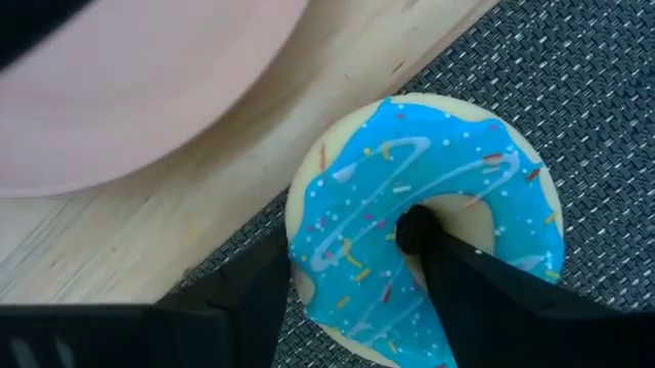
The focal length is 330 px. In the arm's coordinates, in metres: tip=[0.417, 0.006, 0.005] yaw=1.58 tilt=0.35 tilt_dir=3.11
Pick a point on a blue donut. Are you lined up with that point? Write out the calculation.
Blue donut: pixel (370, 220)
Where the gripper would land: (360, 245)
Error right in the picture ≈ 0.001 m
Error up in the picture ≈ 0.010 m
Picture right, in the arm's axes = (cos(yaw), sin(yaw)) = (cos(1.58), sin(1.58)) = (-0.009, 1.000)
Picture up, in the arm's axes = (-sin(yaw), cos(yaw)) = (-1.000, -0.009)
Move = error right * picture right + error up * picture up = 0.001 * (-0.009, 1.000) + 0.010 * (-1.000, -0.009) = (-0.010, 0.001) m
Target = tip + move = (0.417, 0.006) + (-0.010, 0.001) = (0.407, 0.007) m
Length of the move = sqrt((-0.010)^2 + 0.001^2) = 0.010 m
Lined up (within 0.02 m)? 0.010 < 0.02, so yes
